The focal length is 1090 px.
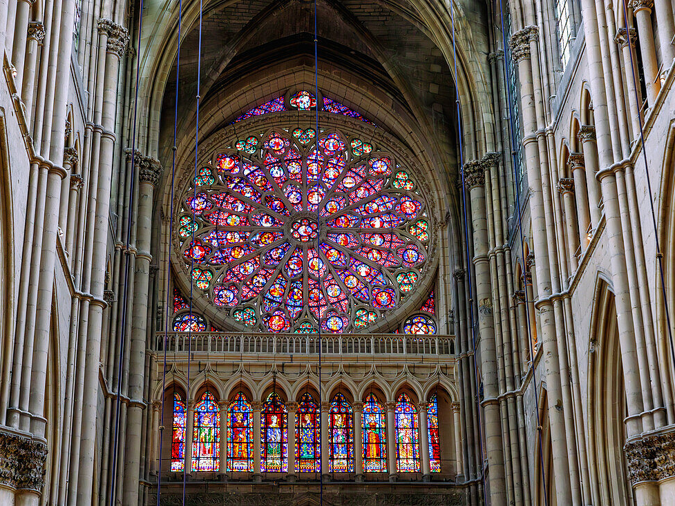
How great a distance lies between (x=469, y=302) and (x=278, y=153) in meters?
8.70

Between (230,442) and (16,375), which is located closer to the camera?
(16,375)

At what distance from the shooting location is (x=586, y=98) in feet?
63.0

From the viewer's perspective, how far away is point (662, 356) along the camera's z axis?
1510cm

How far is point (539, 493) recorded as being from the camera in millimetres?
23177

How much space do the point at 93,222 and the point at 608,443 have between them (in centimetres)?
1033

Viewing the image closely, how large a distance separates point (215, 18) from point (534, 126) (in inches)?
486

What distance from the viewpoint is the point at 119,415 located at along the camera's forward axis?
24.2m

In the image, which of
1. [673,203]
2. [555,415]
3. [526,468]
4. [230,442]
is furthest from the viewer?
[230,442]

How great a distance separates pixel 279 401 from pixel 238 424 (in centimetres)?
127

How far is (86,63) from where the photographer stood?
21.7 metres

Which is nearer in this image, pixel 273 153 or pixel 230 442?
pixel 230 442

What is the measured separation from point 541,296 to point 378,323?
10297mm

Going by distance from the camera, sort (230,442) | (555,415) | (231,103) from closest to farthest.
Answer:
(555,415)
(230,442)
(231,103)

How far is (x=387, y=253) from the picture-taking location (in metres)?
32.4

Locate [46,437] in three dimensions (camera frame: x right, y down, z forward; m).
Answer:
(-4.76, 3.02, 17.86)

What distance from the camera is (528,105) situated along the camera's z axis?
74.2 ft

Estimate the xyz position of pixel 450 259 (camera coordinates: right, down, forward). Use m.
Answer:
(3.21, 0.18, 30.81)

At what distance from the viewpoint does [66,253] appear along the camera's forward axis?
1924 cm

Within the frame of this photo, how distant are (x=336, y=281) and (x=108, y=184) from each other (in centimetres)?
1103

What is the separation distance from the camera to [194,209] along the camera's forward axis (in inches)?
1282

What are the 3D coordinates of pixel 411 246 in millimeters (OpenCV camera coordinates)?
(2210, -186, 32511)
